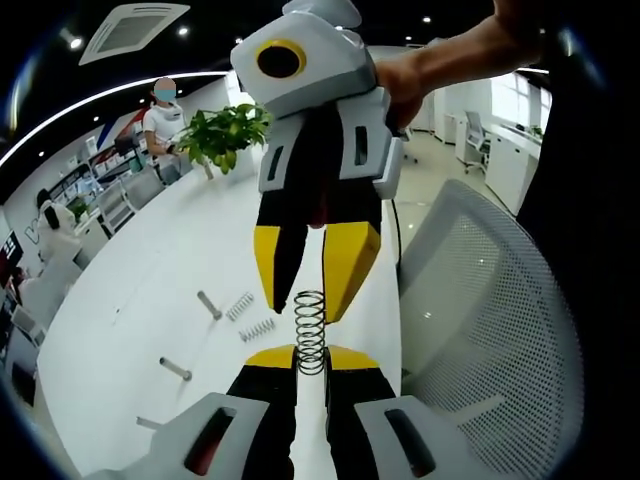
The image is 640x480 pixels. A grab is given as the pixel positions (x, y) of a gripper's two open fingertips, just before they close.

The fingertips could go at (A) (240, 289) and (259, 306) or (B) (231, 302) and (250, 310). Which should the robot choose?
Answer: A

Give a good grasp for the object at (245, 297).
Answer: [[229, 299], [254, 312]]

